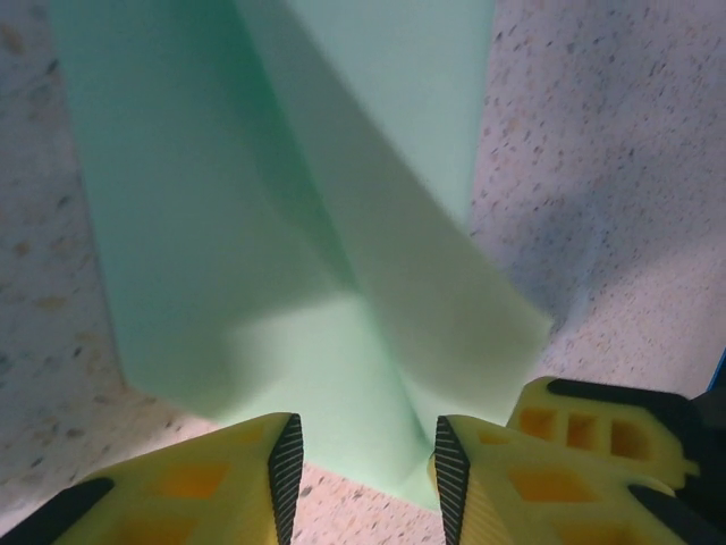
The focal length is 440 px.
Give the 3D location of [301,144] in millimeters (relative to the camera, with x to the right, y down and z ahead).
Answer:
(-13, -26, 91)

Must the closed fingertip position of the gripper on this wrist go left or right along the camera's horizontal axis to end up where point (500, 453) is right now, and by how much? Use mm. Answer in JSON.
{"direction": "right", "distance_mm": 21}

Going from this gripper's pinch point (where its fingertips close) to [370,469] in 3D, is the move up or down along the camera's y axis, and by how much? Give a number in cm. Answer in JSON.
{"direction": "down", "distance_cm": 3.1}

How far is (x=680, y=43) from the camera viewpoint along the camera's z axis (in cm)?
17.8

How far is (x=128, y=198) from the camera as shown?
7.5cm

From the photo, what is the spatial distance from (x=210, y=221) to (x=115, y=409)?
41 mm

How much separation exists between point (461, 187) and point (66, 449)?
11.0 cm

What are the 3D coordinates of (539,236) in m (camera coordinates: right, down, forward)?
(0.065, -0.013, 0.162)

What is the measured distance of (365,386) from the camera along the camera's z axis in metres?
0.13

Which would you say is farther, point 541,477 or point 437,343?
point 437,343

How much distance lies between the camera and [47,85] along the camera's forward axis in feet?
0.21

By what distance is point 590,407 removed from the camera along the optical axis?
126 millimetres

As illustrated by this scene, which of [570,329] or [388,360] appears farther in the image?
[570,329]

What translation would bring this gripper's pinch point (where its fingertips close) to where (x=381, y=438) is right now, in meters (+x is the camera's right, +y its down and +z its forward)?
(0.005, 0.020, 0.050)

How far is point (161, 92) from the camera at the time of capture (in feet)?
0.24

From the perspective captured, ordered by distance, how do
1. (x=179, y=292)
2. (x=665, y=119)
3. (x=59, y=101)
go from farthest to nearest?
(x=665, y=119) → (x=179, y=292) → (x=59, y=101)

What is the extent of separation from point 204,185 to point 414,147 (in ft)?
0.17

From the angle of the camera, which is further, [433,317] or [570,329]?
[570,329]

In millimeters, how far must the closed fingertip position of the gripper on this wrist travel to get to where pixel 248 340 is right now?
33

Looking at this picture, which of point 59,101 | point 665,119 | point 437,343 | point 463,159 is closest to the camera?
point 59,101

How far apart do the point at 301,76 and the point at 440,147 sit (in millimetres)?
44

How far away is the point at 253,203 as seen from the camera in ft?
0.29

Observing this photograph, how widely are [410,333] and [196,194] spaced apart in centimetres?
7.6

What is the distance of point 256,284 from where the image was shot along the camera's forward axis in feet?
0.32

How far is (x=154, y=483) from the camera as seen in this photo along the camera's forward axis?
2.46 inches

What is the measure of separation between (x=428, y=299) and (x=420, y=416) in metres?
0.05

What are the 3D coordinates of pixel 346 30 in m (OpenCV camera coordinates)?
(-0.003, -0.049, 0.089)
